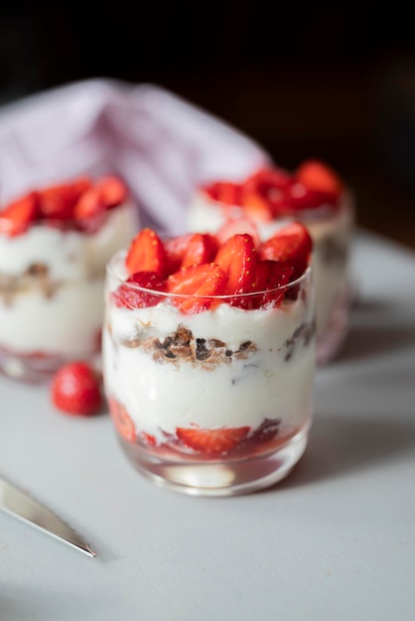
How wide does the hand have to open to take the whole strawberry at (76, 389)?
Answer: 2.2 cm
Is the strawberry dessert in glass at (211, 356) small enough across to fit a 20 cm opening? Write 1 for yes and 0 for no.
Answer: 1
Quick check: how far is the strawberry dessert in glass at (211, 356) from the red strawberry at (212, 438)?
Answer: 3.3 cm
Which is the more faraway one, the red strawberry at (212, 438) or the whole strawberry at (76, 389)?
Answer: The whole strawberry
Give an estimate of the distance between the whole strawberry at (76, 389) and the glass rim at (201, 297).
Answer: 11.9 cm
